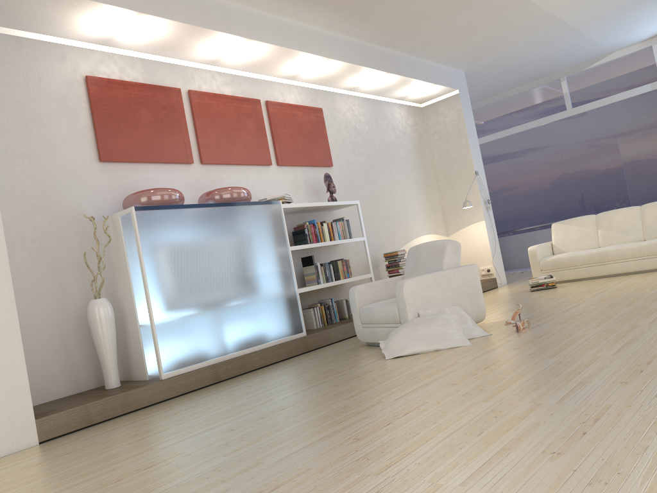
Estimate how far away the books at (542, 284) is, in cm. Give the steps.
Opposite edges: (529, 285), (555, 283)
Real span ≈ 34.6 cm
Apparent span = √((555 - 529)² + (285 - 283)²) = 26 px
Focal length ≈ 570 px
Distance from the camera = focal length · real span / apparent span = 570 · 34.6 / 26 = 758.5 cm
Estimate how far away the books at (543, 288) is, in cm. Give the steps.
Opposite edges: (529, 289), (556, 285)
Real span ≈ 35.3 cm
Apparent span = √((556 - 529)² + (289 - 285)²) = 27 px
Distance from the camera = focal length · real span / apparent span = 570 · 35.3 / 27 = 745.2 cm
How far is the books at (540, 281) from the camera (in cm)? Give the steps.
Opposite edges: (528, 283), (555, 279)
Real span ≈ 35.7 cm
Apparent span = √((555 - 528)² + (283 - 279)²) = 27 px
Distance from the camera = focal length · real span / apparent span = 570 · 35.7 / 27 = 753.7 cm
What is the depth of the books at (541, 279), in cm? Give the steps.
Opposite edges: (529, 281), (553, 276)
Real span ≈ 32.3 cm
Apparent span = √((553 - 529)² + (281 - 276)²) = 25 px
Distance from the camera = focal length · real span / apparent span = 570 · 32.3 / 25 = 736.4 cm
